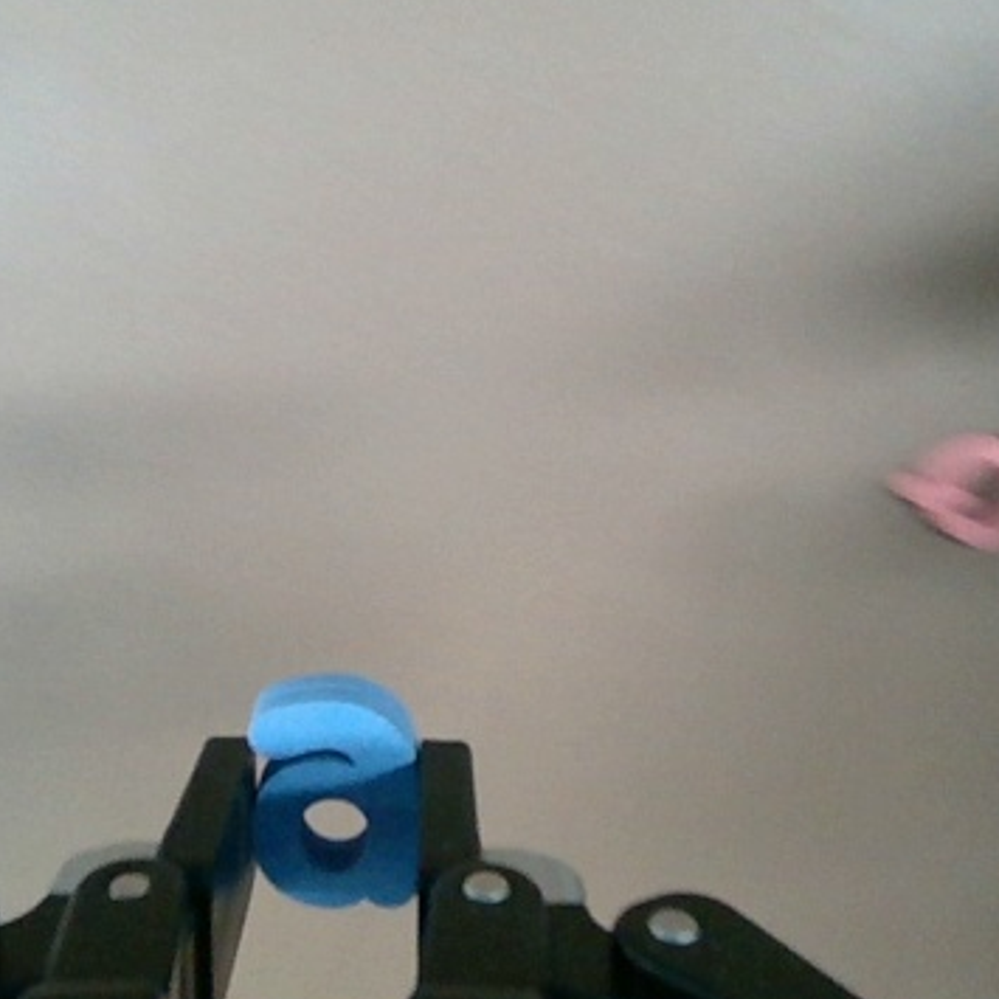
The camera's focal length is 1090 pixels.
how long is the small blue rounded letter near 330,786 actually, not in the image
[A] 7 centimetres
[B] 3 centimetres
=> [B]
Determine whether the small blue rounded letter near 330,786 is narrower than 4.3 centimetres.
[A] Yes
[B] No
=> [A]
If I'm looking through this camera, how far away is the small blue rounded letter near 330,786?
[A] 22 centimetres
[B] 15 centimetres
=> [B]
